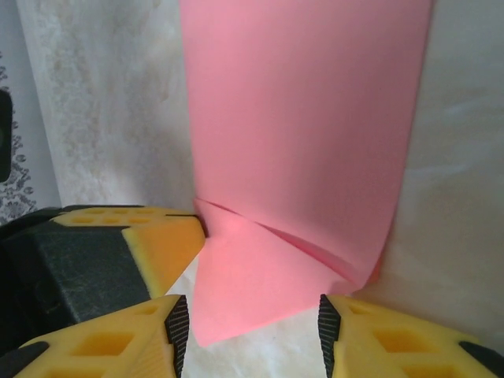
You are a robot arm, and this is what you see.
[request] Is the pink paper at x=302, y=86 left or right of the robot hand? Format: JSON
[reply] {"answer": "right"}
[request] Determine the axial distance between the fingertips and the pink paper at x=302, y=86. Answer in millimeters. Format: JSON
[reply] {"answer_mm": 31}
